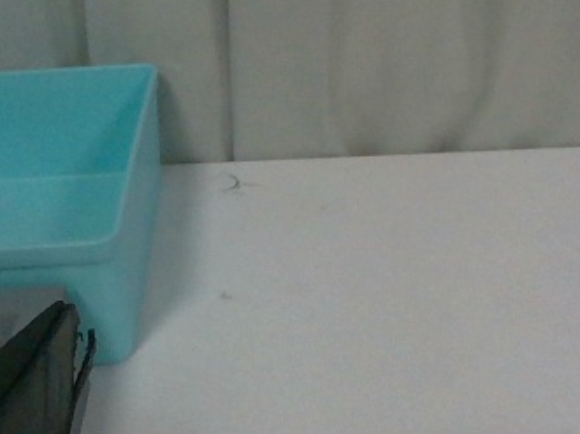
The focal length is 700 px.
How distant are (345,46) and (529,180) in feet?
0.643

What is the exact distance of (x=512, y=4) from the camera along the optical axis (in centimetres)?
54.8

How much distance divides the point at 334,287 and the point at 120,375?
15.6cm

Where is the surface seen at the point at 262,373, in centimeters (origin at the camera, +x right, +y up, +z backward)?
(-1.7, -9.4, -43.7)

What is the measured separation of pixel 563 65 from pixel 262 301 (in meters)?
0.326

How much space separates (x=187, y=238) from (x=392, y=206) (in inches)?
6.59

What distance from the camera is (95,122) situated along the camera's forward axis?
1.896 feet

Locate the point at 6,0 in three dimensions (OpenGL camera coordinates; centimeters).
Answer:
(-21.9, 16.7, -52.1)

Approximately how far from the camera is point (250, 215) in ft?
1.852

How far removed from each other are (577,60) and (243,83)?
281 millimetres

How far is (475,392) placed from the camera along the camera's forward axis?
0.426 m

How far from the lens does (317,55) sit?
563mm

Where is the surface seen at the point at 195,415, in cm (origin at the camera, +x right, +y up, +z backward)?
(-5.4, -11.3, -41.2)

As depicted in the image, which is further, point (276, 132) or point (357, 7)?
point (276, 132)

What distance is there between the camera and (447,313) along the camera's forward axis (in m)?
0.478

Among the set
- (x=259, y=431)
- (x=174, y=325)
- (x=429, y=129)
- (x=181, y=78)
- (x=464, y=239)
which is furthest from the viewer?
(x=429, y=129)

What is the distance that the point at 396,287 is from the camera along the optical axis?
1.633 feet

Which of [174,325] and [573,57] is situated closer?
[174,325]

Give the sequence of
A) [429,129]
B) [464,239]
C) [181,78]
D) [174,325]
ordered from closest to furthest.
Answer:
[174,325]
[464,239]
[181,78]
[429,129]

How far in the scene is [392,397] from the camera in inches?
16.61

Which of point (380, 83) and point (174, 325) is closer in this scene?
point (174, 325)

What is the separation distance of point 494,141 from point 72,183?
378mm

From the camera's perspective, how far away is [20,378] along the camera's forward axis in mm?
83
